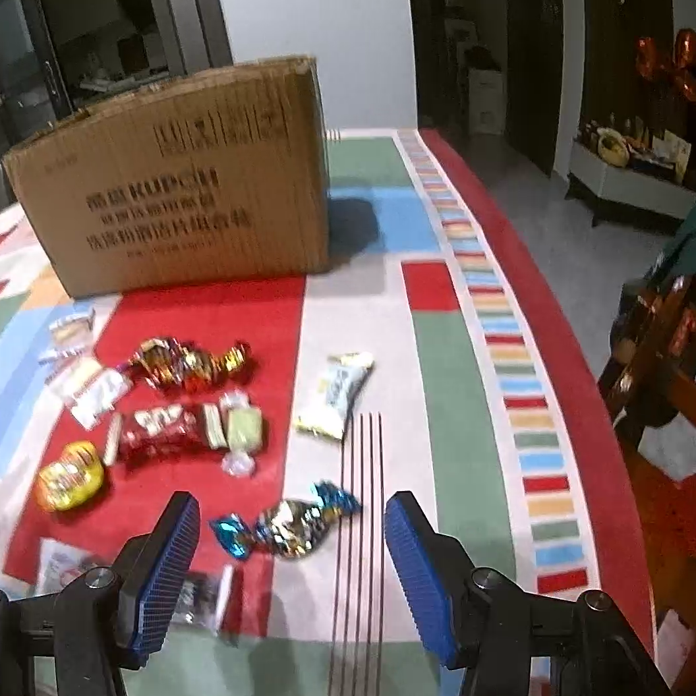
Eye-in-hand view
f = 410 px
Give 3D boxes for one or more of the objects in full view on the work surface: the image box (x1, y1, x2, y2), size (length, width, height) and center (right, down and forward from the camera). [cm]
1. gold brown wrapped candy: [35, 442, 105, 512], [4.6, 3.2, 1.7], [-14.5, 7.1, 17.2] cm
2. red wrapped candy: [105, 403, 227, 469], [6.7, 2.7, 1.9], [-9.6, 4.5, 19.4] cm
3. gold brown wrapped candy: [127, 337, 252, 393], [8.1, 3.0, 1.9], [-9.8, 1.1, 22.8] cm

